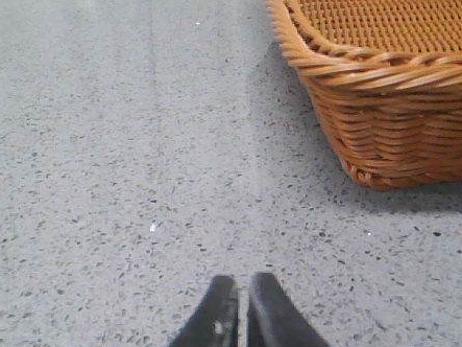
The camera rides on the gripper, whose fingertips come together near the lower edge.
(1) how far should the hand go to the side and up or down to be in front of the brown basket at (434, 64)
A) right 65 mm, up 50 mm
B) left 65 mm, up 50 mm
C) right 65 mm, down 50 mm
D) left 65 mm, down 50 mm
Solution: A)
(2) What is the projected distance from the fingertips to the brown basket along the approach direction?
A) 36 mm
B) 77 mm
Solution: B)
